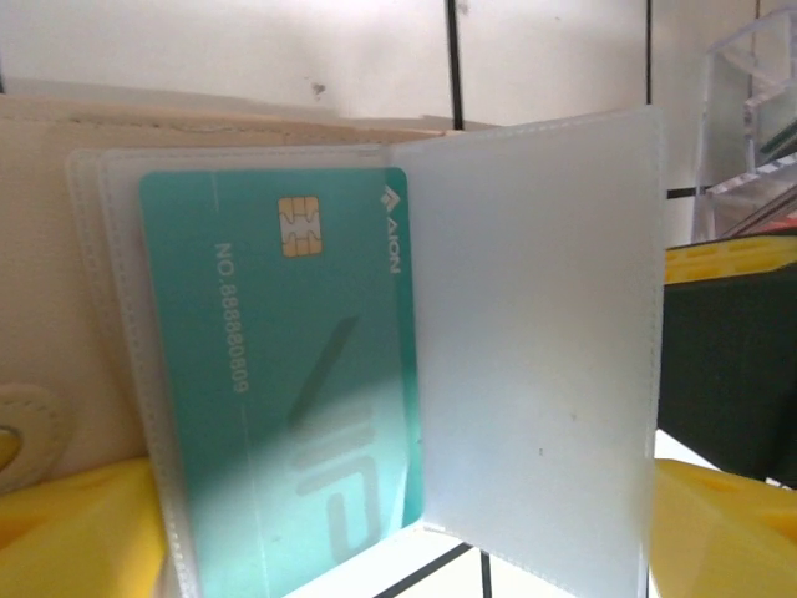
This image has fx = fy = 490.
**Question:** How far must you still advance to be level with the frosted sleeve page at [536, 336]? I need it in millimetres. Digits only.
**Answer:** 13

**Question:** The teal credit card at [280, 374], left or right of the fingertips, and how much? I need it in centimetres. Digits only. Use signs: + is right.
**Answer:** -2.4

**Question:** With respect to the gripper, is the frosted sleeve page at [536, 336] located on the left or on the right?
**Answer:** right

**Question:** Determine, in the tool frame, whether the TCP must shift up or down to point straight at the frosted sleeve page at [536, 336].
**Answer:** up

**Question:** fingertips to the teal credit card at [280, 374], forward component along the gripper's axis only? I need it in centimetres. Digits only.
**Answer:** 1.0

